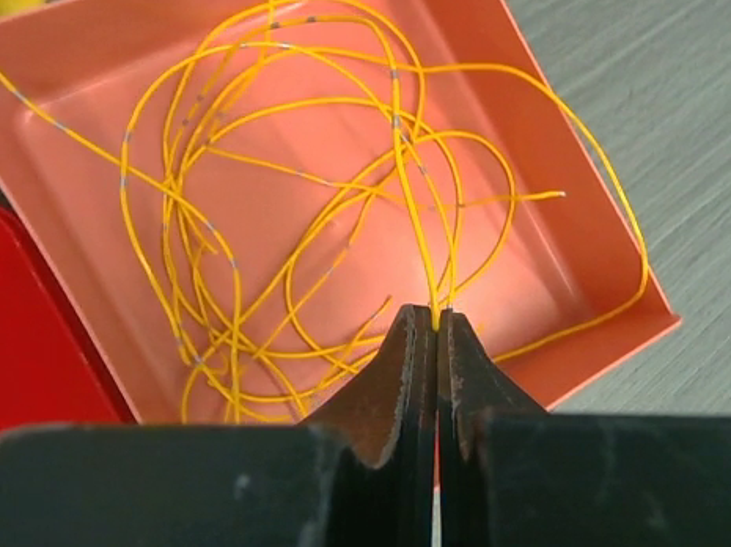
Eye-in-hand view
Where should a robot be, left or right of the red tray at pixel column 22, row 363, to pull it away from the side edge of the picture it's nearest?
Answer:
Right
After a left-right mirror of this image, would the part of the red tray at pixel column 22, row 363 sit in the left or right half?
Answer:
Right
